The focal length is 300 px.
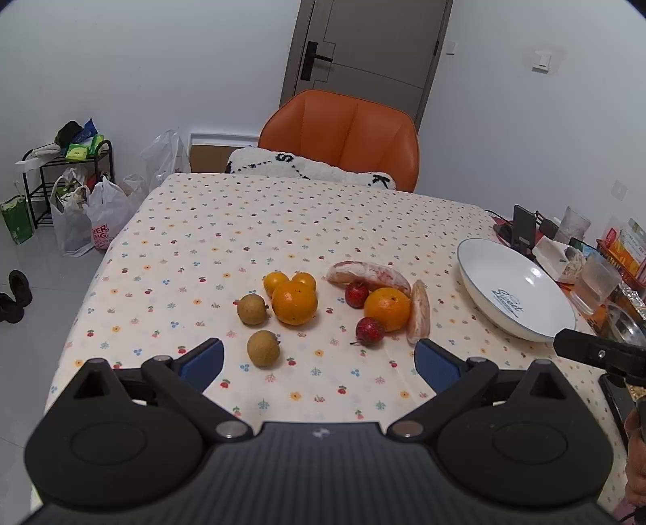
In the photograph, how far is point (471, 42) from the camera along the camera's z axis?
1136mm

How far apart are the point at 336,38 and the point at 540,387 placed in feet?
5.92

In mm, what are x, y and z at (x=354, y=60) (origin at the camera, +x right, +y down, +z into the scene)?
(188, -1194, 1403)

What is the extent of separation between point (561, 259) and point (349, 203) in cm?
42.1

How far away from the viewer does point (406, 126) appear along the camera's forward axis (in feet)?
2.57

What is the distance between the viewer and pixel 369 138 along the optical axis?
0.83 metres

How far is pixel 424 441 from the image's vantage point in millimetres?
56

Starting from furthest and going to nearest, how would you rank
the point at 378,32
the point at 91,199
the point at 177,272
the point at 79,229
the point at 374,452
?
the point at 378,32
the point at 79,229
the point at 91,199
the point at 177,272
the point at 374,452

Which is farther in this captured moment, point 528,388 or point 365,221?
point 365,221

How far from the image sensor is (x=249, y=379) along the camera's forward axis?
213 millimetres

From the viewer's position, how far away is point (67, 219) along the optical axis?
3.635ft

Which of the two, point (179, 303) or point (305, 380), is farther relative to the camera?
point (179, 303)

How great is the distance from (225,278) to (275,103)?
1.54 m

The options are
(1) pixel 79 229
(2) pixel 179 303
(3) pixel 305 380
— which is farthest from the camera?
(1) pixel 79 229

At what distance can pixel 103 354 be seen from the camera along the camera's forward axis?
0.19 m

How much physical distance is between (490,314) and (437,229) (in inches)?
8.86

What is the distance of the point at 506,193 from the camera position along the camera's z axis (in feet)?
3.61

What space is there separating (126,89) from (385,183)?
154.7 cm

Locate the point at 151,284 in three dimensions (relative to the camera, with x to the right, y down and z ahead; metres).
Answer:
(-0.168, 0.014, 0.264)

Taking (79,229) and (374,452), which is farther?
(79,229)

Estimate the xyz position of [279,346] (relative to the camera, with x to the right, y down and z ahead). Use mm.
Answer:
(-32, 59, 226)

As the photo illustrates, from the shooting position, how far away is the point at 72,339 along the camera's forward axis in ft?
0.62

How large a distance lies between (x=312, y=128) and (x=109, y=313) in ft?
2.61
